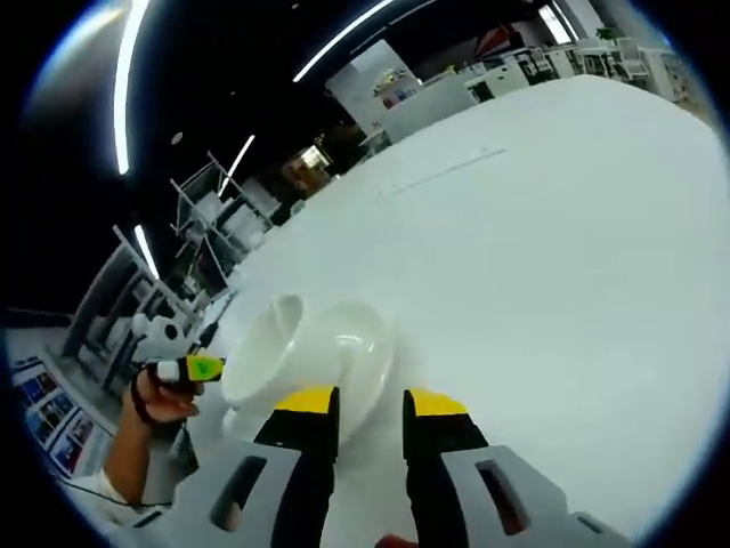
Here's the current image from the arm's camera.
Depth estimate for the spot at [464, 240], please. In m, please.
about 0.22 meters

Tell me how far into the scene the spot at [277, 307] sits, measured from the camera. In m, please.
about 0.18 meters

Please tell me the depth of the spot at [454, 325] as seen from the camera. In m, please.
about 0.16 meters

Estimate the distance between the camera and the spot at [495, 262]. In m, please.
about 0.18 meters

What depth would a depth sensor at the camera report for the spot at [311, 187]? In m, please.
about 5.57 meters

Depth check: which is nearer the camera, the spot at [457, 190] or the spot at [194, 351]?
the spot at [457, 190]

